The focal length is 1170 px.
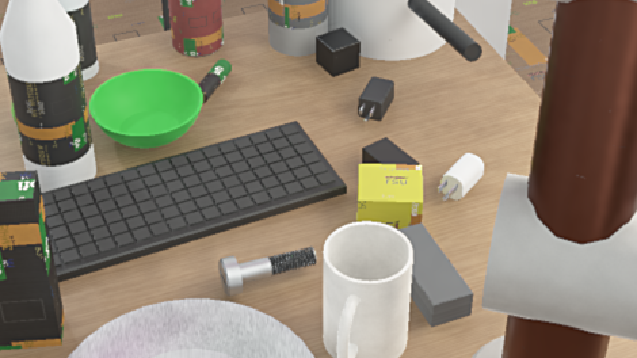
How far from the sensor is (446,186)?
1255 millimetres

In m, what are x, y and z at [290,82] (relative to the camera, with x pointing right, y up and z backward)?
(-0.034, 0.119, -1.428)

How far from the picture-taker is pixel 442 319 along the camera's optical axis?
111.5 cm

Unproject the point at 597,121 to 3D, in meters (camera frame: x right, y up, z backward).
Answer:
(0.193, 0.040, -0.815)

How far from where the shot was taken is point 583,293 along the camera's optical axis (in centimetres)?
86.4

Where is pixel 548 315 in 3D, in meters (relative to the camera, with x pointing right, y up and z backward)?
(0.173, -0.103, -0.889)

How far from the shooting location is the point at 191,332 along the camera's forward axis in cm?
109.8

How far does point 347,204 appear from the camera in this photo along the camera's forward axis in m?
1.254

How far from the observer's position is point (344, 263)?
1.089 metres

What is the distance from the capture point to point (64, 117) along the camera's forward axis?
1.204m

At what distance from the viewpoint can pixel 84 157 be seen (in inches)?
49.40

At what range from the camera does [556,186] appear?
2.791 feet
